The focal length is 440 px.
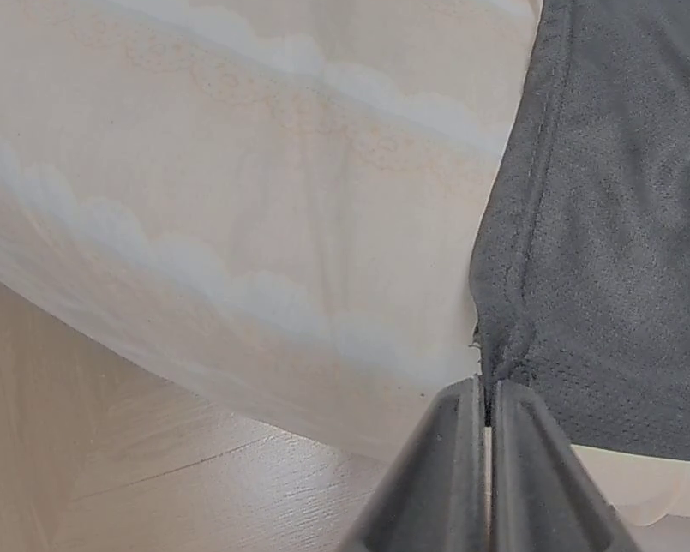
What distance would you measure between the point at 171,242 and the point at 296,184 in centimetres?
4.1

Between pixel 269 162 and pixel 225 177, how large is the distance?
0.014 meters

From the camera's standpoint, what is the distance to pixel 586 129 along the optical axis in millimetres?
138

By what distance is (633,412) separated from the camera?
115 millimetres

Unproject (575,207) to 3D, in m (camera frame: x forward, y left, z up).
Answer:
(0.130, -0.074, 0.020)

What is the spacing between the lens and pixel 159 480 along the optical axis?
0.500 metres

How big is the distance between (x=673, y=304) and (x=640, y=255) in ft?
0.065

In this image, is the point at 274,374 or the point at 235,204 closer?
the point at 235,204

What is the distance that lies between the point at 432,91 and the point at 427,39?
2.5 centimetres

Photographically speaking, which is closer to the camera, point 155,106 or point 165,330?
point 155,106

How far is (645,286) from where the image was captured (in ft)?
0.393

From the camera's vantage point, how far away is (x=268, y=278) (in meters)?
0.133

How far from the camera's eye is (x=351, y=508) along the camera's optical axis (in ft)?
1.656

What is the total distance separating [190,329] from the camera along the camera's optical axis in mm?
155

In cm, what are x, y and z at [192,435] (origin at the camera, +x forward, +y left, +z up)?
(51.3, 17.4, -17.8)

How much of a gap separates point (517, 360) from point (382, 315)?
3.9 centimetres

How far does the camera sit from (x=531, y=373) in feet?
0.386

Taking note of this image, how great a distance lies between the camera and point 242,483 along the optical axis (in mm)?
505

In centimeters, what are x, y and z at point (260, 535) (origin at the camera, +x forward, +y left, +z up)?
(49.3, 10.6, -28.6)

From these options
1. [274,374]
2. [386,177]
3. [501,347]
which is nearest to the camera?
[501,347]

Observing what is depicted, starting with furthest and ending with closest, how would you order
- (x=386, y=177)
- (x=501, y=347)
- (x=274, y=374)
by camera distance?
(x=274, y=374)
(x=386, y=177)
(x=501, y=347)

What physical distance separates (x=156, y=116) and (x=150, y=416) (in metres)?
0.460

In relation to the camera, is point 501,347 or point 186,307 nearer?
point 501,347
